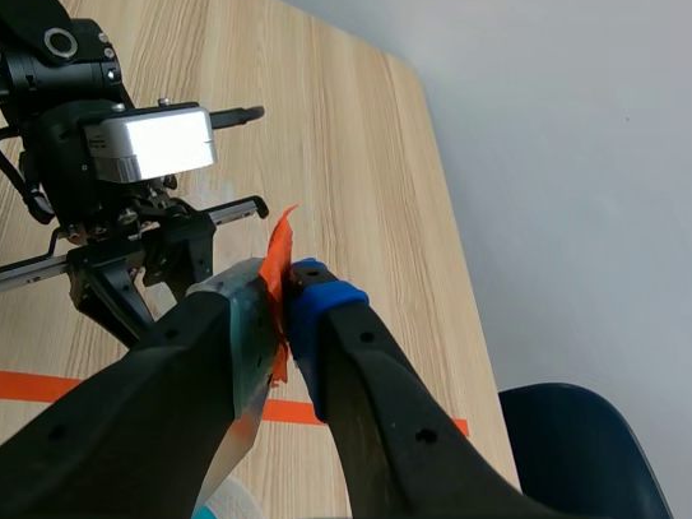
Input: Ranking pixel (505, 111) and pixel (549, 485) by distance from the camera, which comes out farther?
Output: pixel (505, 111)
Input: Ranking pixel (177, 249) and pixel (677, 464) by distance from the camera, which comes out farther?
Output: pixel (677, 464)
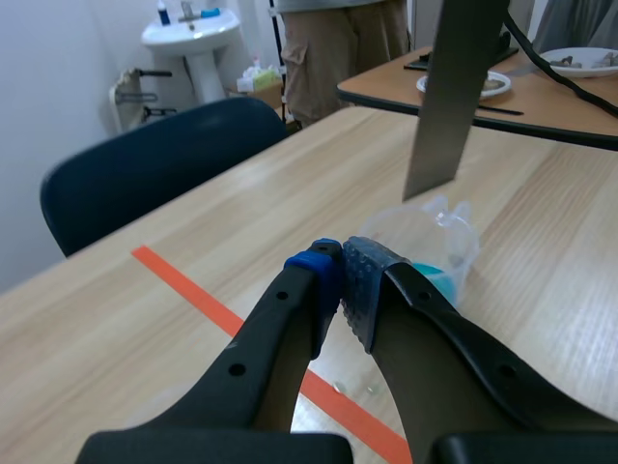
Input: Ranking pixel (348, 95) and the white washbasin at (188, 29) by distance from the camera, which comes out farther?
Output: white washbasin at (188, 29)
Input: Ranking pixel (255, 34) and pixel (213, 318) by distance from the camera, which comes out farther?
Output: pixel (255, 34)
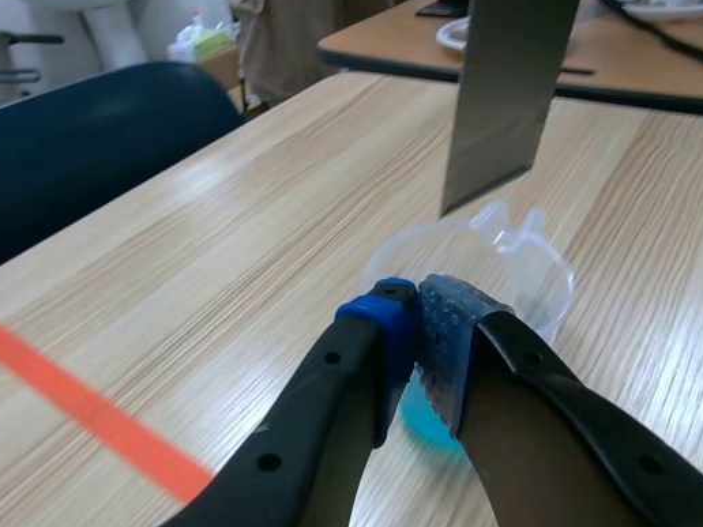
Input: Ranking pixel (89, 405) and the plate at (450, 40) by distance from the camera, which comes out farther?
Output: plate at (450, 40)
Input: Ranking pixel (519, 40) and pixel (675, 369) by distance from the camera, which comes out farther?
Output: pixel (675, 369)
